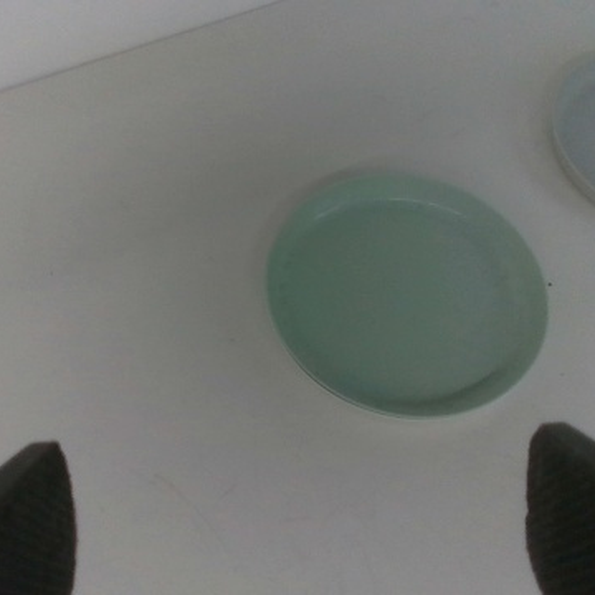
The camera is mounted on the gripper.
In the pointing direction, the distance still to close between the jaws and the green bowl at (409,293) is 0.385 meters.
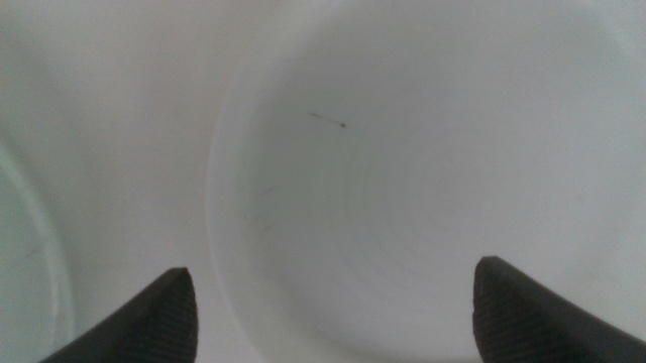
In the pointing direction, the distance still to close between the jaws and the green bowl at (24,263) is 0.037 meters.
